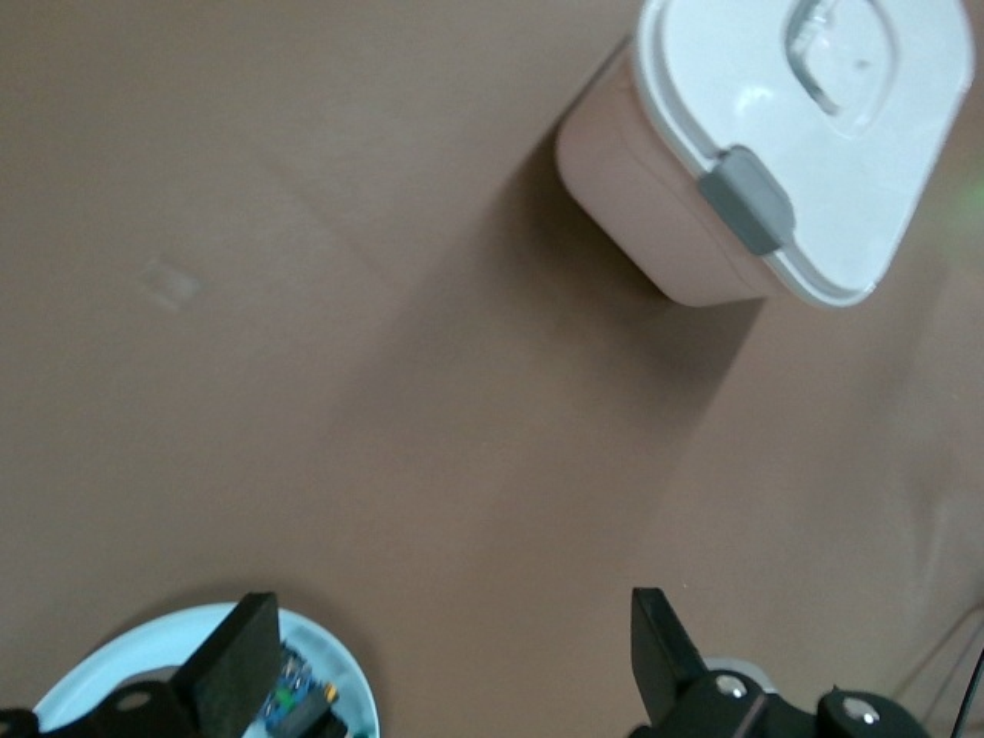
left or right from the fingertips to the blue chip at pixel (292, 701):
Left
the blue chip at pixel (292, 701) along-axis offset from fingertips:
0.144 m
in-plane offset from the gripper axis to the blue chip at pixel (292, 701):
0.100 m to the left, 0.127 m down
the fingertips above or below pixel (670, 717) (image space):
Above
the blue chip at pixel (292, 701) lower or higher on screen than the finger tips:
Lower
